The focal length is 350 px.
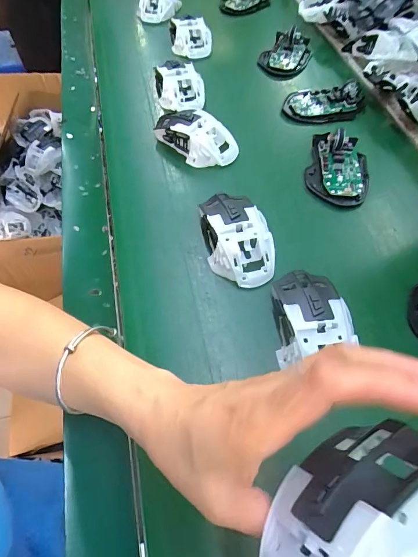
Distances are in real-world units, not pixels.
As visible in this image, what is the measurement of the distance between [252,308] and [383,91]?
0.408m

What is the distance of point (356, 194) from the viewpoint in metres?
0.401

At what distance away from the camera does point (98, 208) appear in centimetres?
40.1

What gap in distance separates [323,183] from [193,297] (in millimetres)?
209

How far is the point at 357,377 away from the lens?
0.450ft

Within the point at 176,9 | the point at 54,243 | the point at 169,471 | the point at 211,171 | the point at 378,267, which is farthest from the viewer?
the point at 54,243

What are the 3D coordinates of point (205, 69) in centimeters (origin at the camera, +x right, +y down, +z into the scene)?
(-0.6, -33.7, 57.0)

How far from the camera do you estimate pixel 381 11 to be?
0.535m

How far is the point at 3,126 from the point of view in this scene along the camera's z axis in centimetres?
93.2

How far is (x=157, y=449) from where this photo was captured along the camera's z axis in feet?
0.632

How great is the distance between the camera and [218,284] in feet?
1.155

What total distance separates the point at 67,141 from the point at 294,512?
48.3 cm

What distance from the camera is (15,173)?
2.833 ft

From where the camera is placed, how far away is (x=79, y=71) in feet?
1.805

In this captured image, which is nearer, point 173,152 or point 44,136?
point 173,152

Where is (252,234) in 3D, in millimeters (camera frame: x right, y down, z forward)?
(43, -43, 344)

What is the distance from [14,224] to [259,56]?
24.25 inches

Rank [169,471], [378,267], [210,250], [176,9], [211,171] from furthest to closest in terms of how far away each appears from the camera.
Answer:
[176,9], [378,267], [211,171], [210,250], [169,471]

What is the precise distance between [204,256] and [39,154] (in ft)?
2.172

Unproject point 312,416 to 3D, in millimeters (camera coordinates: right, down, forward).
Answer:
(43, 57, 145)

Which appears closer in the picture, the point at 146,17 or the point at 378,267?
the point at 378,267

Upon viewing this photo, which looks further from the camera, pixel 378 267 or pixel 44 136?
pixel 44 136

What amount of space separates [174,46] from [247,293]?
0.462m
